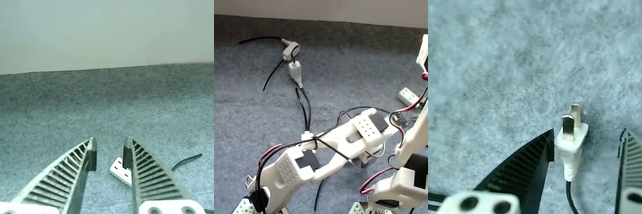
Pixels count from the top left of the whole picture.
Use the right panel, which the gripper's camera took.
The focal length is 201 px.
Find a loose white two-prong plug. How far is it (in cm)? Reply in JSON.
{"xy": [572, 142], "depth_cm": 11.8}
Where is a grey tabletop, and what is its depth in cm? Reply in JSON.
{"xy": [489, 53], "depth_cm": 10.8}
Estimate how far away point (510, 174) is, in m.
0.092
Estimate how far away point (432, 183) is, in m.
0.162
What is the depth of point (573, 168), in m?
0.134
